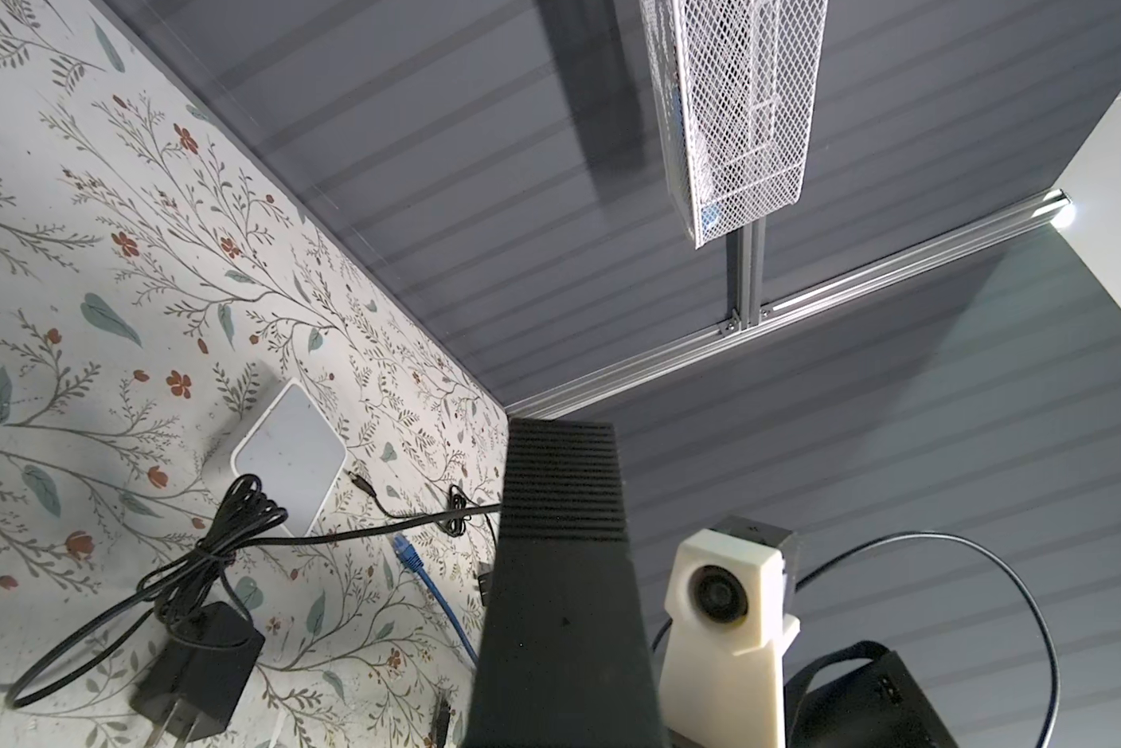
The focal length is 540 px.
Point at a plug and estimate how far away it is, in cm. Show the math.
Location: (189, 688)
Opposite edges: (158, 655), (234, 709)
Span in pixels = √((234 - 158)² + (709 - 655)²) = 93 px
True span ≈ 4.2 cm
Distance = focal length × true span / span in pixels = 540 × 4.2 / 93 = 24.4 cm
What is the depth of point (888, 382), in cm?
85.1
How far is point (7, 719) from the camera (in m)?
0.201
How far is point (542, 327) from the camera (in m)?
0.835
